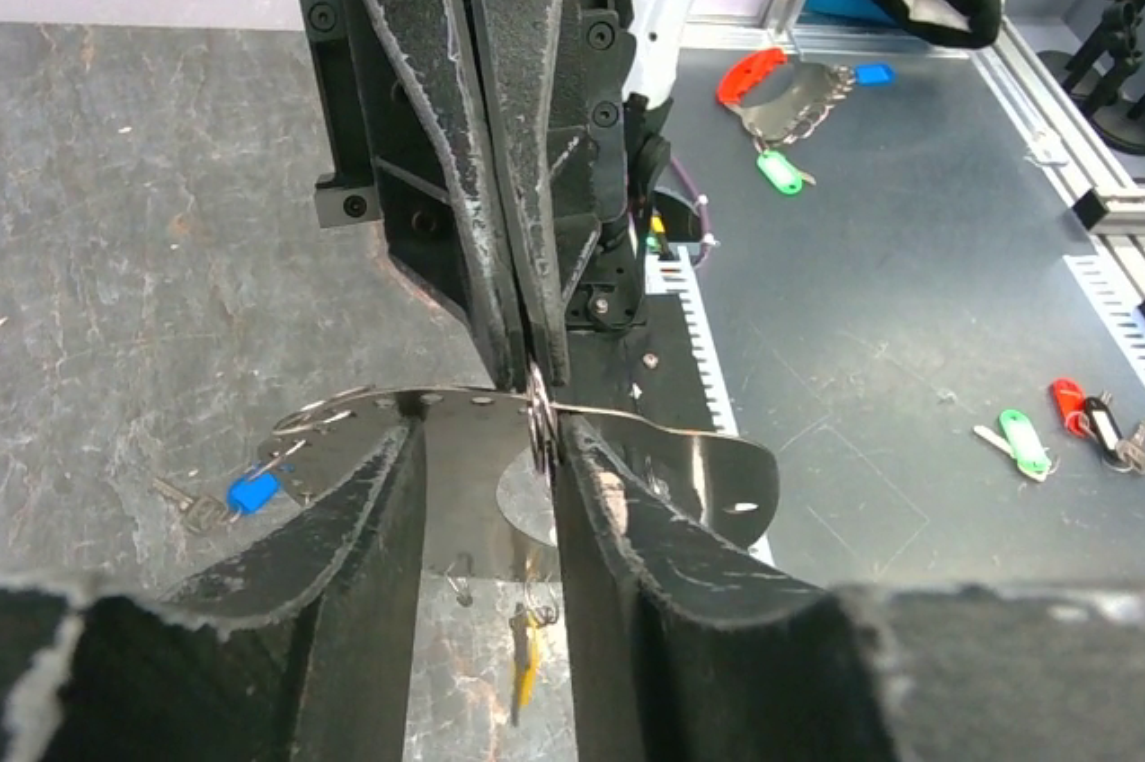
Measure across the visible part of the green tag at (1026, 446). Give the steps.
Physical size ≈ 5.1 cm
Edges: (1011, 410), (1040, 478)
Size in the image = √((1040 - 1011)² + (478 - 410)²) = 74 px
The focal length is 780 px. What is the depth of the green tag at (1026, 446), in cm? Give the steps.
Distance from the camera = focal length × physical size / size in the image = 780 × 5.1 / 74 = 53.8 cm
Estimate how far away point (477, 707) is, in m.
0.420
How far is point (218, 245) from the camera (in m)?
0.588
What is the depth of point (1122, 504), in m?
0.526
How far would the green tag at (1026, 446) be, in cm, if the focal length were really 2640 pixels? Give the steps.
Distance from the camera = focal length × physical size / size in the image = 2640 × 5.1 / 74 = 181.9 cm
